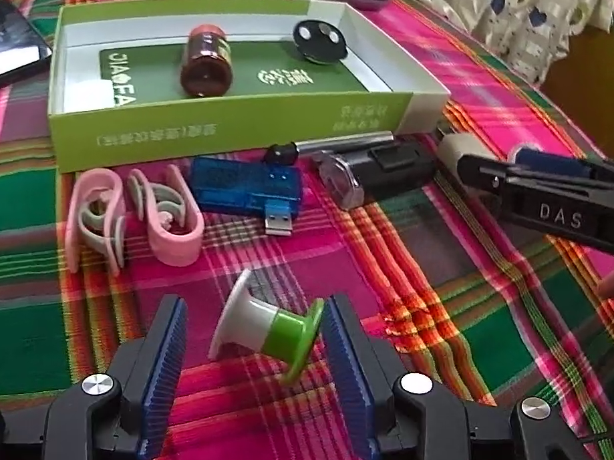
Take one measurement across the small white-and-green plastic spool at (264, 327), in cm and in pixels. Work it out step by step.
Real size ≈ 3.0 cm
Edges: (222, 311), (313, 346)
Size in the image = √((313 − 222)² + (346 − 311)²) = 97 px
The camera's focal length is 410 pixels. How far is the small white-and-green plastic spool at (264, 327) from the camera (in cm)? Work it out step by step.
Distance from the camera = focal length × real size ÷ size in the image = 410 × 3.0 ÷ 97 = 12.7 cm
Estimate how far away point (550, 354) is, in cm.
15.7
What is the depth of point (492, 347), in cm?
15.8
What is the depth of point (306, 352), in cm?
12.2
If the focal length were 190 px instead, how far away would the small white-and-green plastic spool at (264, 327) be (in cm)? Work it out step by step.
Distance from the camera = focal length × real size ÷ size in the image = 190 × 3.0 ÷ 97 = 5.9 cm
